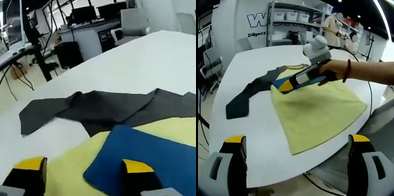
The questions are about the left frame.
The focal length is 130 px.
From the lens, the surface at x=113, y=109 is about nineteen centimetres away.
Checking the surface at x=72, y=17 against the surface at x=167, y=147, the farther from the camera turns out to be the surface at x=72, y=17.
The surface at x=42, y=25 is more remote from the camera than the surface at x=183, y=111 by four hundred seventy-nine centimetres.
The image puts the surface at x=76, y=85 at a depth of thirty-two centimetres.
